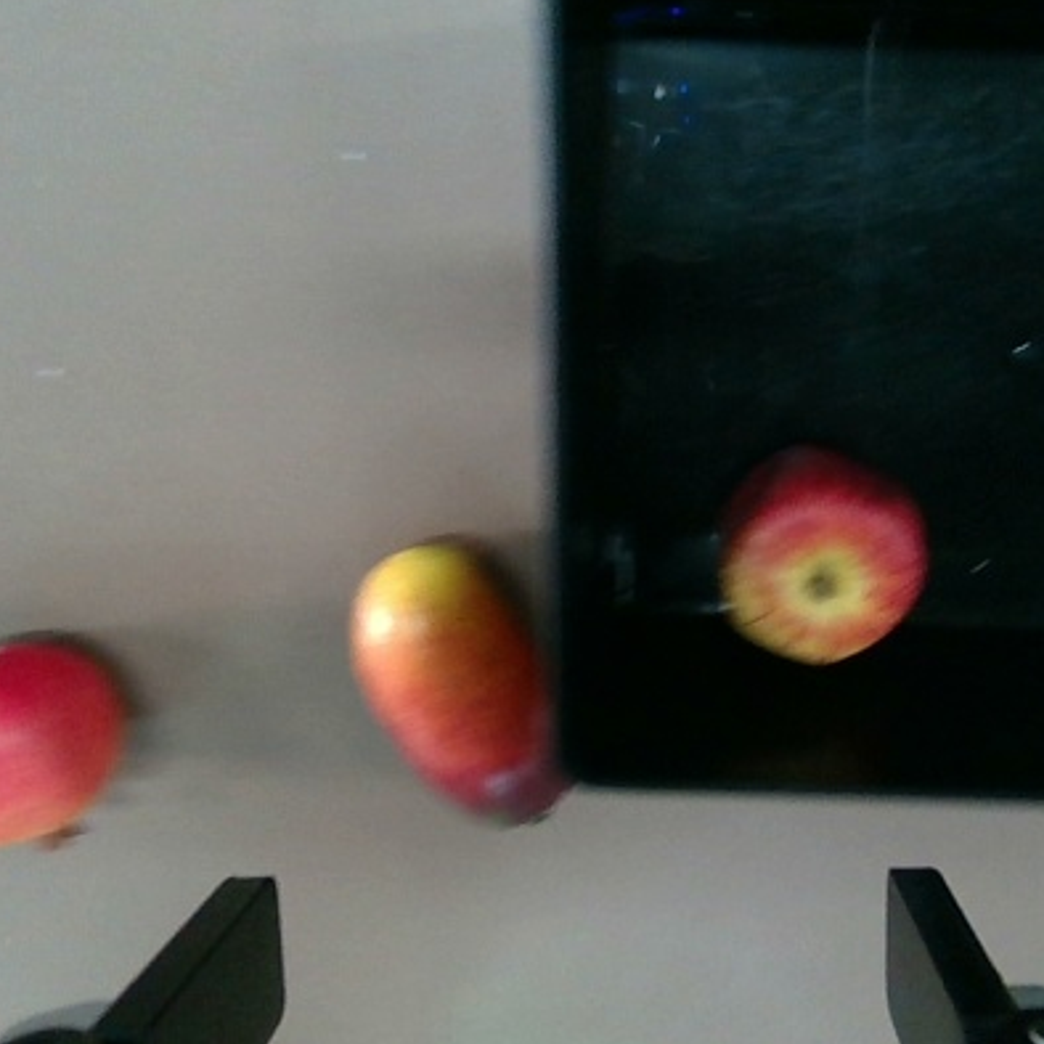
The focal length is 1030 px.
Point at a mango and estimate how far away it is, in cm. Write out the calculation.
Position in the image: (451, 677)
Endpoints: (411, 550), (500, 816)
Apparent size = √((500 − 411)² + (816 − 550)²) = 280 px
True size ≈ 11.0 cm
Distance from the camera = focal length × true size / apparent size = 1030 × 11.0 / 280 = 40.5 cm
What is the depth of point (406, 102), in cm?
34.0
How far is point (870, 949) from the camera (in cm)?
49.3
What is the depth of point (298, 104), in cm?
34.1
